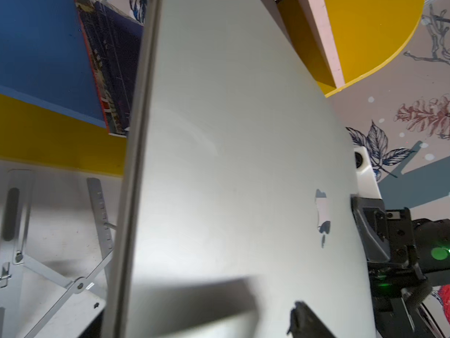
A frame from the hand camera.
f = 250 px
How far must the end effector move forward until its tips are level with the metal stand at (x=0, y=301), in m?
Roughly 0.098m.

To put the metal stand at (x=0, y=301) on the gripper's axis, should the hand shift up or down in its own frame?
It's down.

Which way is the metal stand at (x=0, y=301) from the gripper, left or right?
Hmm, left.

